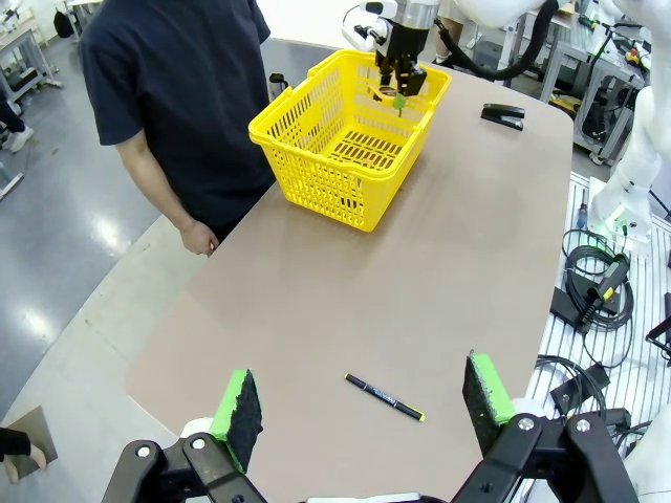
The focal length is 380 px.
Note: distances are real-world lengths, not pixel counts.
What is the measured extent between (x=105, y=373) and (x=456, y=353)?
151.0 cm

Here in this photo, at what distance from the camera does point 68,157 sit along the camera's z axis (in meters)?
2.256

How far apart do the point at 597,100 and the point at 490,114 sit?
2.150m

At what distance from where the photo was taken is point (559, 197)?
75.0 centimetres

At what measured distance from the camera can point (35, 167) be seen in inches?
87.80

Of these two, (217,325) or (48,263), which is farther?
(48,263)

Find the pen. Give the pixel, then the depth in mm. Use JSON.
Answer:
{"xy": [385, 398], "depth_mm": 528}

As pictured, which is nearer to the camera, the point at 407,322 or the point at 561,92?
the point at 407,322

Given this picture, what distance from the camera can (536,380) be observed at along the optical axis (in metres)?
0.669

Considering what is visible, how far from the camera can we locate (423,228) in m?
0.703

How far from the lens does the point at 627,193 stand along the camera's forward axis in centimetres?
77.6

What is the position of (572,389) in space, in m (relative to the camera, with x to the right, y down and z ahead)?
(0.486, 0.272, 0.634)

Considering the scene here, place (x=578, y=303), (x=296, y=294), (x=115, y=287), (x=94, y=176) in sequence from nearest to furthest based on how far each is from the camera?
(x=296, y=294) < (x=578, y=303) < (x=115, y=287) < (x=94, y=176)

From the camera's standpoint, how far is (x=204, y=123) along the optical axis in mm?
692

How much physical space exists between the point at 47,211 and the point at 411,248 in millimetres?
2401

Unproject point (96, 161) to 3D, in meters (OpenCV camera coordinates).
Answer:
(-1.633, -0.646, 2.202)

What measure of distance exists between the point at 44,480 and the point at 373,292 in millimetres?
1721

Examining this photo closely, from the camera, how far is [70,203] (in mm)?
1989
